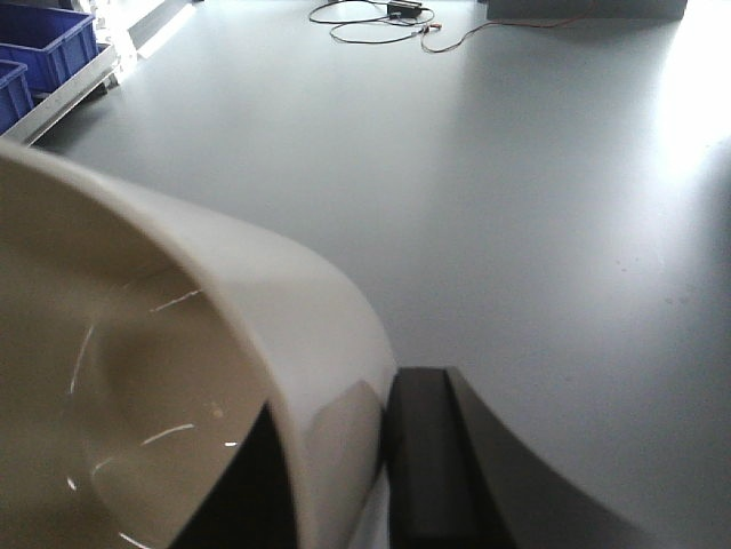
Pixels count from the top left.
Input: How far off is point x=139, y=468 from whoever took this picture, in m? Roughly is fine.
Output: 0.16 metres.
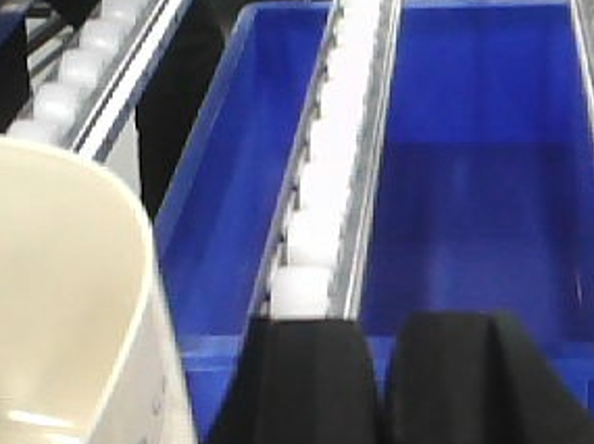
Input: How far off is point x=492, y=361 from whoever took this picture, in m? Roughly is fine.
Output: 0.10 metres.
